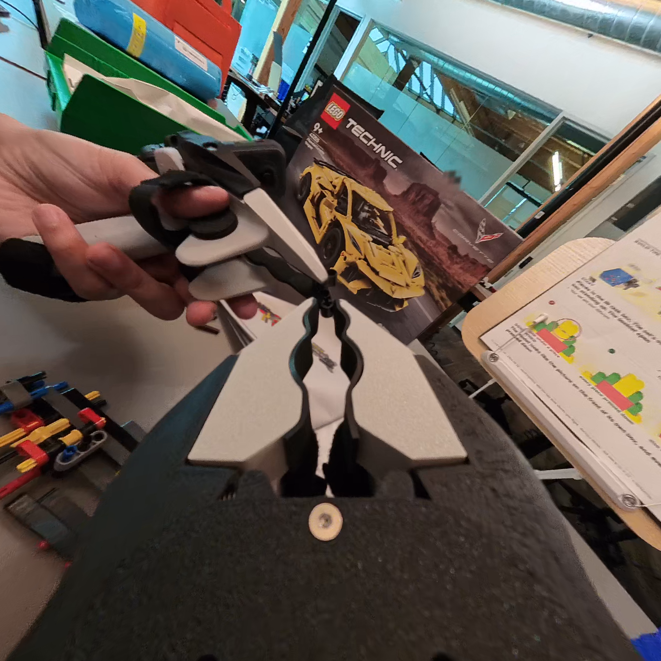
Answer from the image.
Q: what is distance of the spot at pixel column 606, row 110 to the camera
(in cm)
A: 279.3 cm
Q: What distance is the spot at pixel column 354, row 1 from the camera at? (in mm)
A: 4646 mm
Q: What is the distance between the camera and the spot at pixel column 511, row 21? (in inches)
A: 130.2 in
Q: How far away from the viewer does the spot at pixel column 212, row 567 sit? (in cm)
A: 4.4 cm
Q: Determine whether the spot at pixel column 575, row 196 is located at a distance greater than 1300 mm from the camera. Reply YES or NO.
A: YES
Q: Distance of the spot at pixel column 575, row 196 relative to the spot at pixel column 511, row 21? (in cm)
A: 306.6 cm
